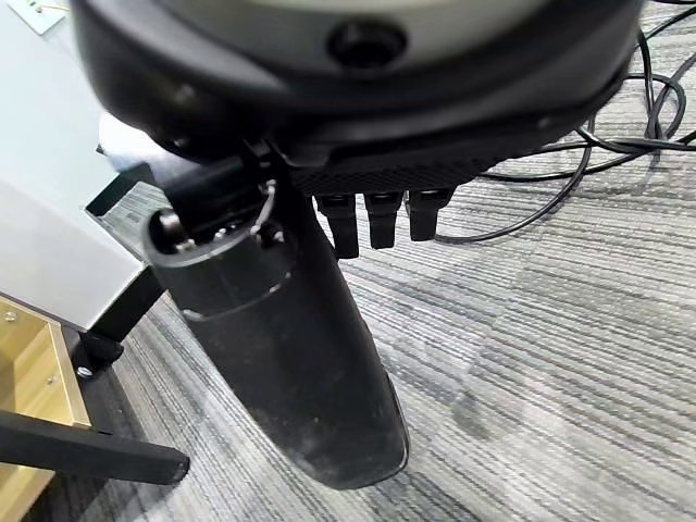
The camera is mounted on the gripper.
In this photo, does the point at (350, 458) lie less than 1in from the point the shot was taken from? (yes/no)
No.

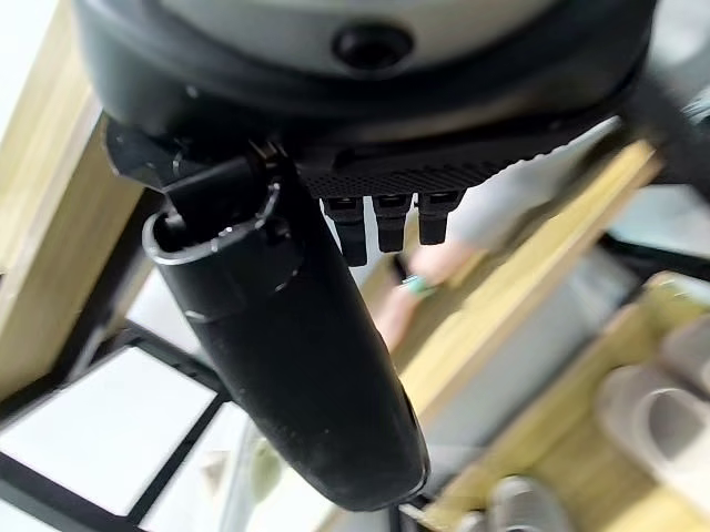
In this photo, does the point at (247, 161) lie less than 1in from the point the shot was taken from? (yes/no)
No.

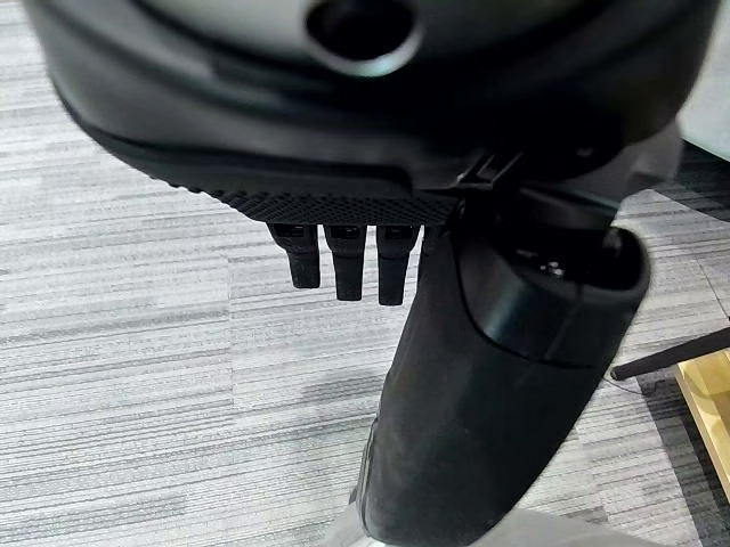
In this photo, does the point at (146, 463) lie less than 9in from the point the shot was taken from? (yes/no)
No.

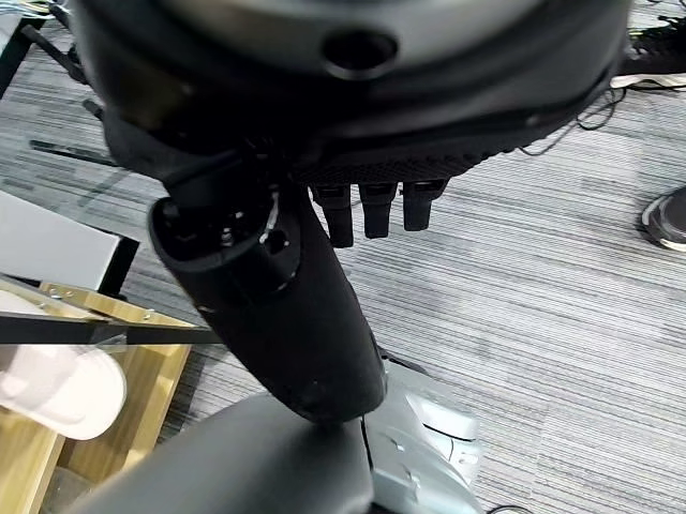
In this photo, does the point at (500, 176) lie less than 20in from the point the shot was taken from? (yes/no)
No.

